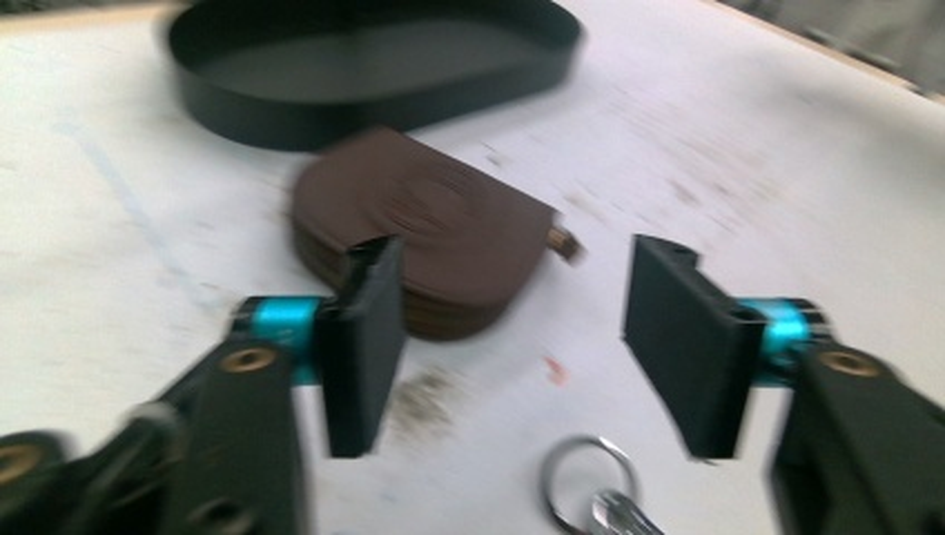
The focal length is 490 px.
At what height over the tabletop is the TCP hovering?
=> Approximately 7.3 centimeters.
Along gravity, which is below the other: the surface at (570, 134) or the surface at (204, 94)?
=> The surface at (570, 134).
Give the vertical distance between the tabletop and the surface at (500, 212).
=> Approximately 2.8 centimeters.
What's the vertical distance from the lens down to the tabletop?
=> Approximately 15.8 centimeters.
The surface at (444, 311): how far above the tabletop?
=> Approximately 2.0 centimeters.
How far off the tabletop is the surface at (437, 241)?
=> Approximately 2.8 centimeters.
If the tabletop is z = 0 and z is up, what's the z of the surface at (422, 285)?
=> Approximately 2.7 centimeters.
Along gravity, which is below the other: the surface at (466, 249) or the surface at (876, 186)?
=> The surface at (876, 186).
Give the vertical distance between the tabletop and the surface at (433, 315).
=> Approximately 1.6 centimeters.
